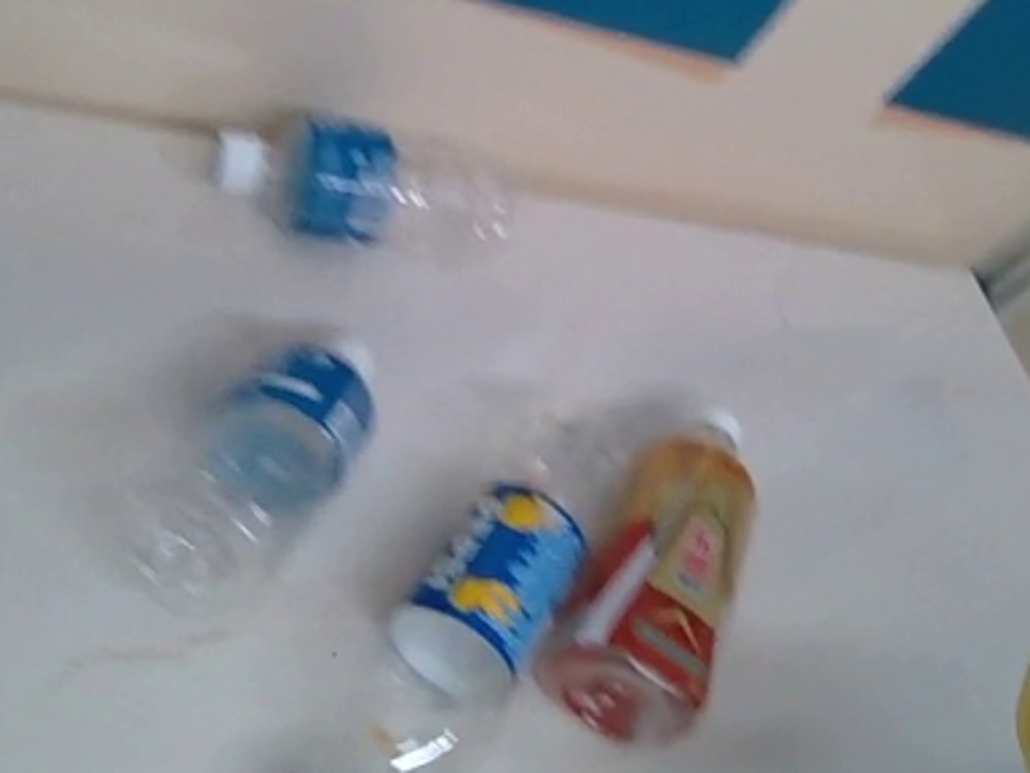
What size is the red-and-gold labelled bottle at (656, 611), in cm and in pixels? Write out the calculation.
Physical size ~ 15.3 cm
Endpoints: (598, 731), (737, 448)
Apparent size = sqrt((737 - 598)**2 + (731 - 448)**2) = 315 px
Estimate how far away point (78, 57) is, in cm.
53.6
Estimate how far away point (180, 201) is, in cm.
55.4
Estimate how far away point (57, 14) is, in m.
0.512
